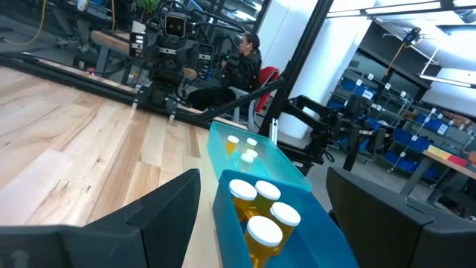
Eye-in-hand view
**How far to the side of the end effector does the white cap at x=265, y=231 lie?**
right by 0.02 m

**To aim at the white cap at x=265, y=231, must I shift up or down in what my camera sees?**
down

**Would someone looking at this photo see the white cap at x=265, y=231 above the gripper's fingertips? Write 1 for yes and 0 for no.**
0

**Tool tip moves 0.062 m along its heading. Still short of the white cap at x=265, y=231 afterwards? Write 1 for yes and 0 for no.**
1

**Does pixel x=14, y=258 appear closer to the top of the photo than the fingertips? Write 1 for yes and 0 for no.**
0

